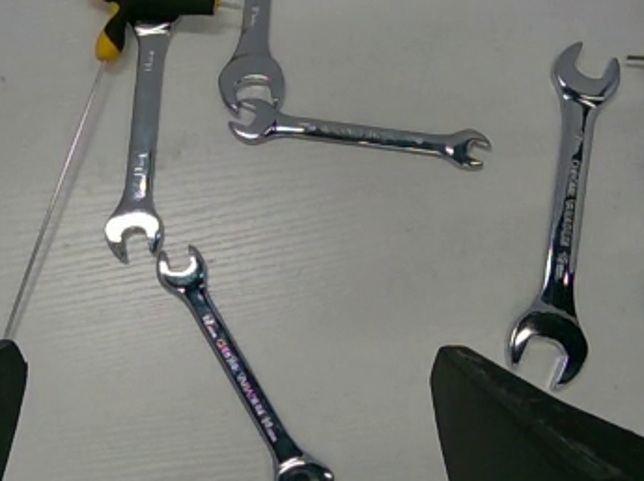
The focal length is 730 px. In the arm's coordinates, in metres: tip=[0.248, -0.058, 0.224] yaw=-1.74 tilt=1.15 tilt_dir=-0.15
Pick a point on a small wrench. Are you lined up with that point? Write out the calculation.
Small wrench: at (241, 386)
Going straight down, the gripper lands at: (252, 425)
Error right in the image ≈ -0.005 m
Error up in the image ≈ 0.018 m
Image right, in the arm's axes = (cos(yaw), sin(yaw)) = (cos(-1.74), sin(-1.74)) = (-0.168, -0.986)
Image up, in the arm's axes = (-sin(yaw), cos(yaw)) = (0.986, -0.168)
Move = error right · image right + error up · image up = -0.005 · (-0.168, -0.986) + 0.018 · (0.986, -0.168) = (0.019, 0.002) m
Target = tip + move = (0.248, -0.058) + (0.019, 0.002) = (0.267, -0.056) m
Length of the move = √(0.019² + 0.002²) = 0.019 m
Lined up (within 0.02 m)? 0.019 < 0.02, so yes
